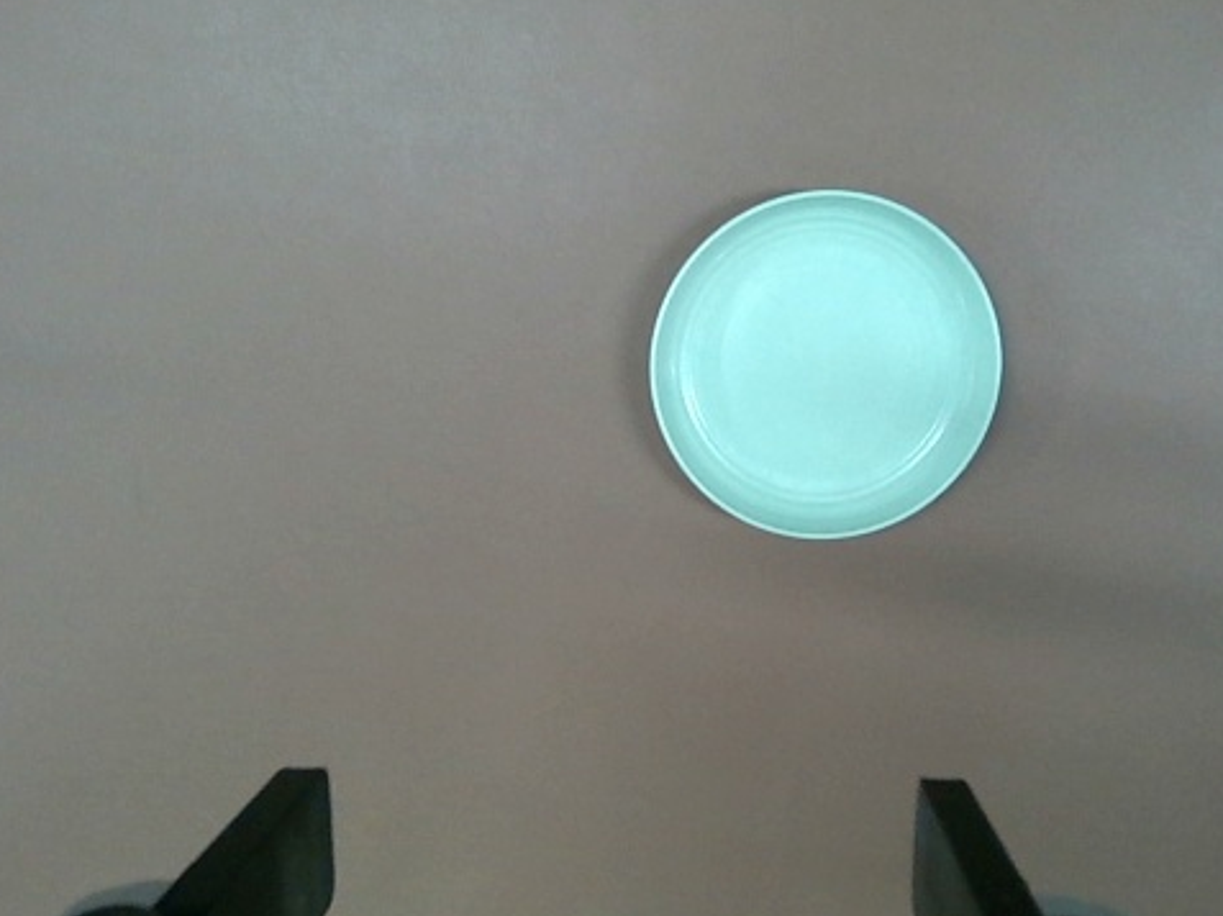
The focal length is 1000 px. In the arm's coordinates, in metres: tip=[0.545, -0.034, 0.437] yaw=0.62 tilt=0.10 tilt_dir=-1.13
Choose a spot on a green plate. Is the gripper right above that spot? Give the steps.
Green plate: pixel (824, 345)
Spot straight below the gripper: (683, 420)
Offset right in the image ≈ 0.083 m
Offset up in the image ≈ 0.043 m
Image right, in the arm's axes = (cos(yaw), sin(yaw)) = (cos(0.62), sin(0.62)) = (0.814, 0.581)
Image up, in the arm's axes = (-sin(yaw), cos(yaw)) = (-0.581, 0.814)
Move = offset right × image right + offset up × image up = 0.083 × (0.814, 0.581) + 0.043 × (-0.581, 0.814) = (0.043, 0.083) m
Target = tip + move = (0.545, -0.034) + (0.043, 0.083) = (0.588, 0.049) m
Distance to move = √(0.043² + 0.083²) = 0.093 m
Lined up (within 0.02 m)? 0.093 ≥ 0.02, so no
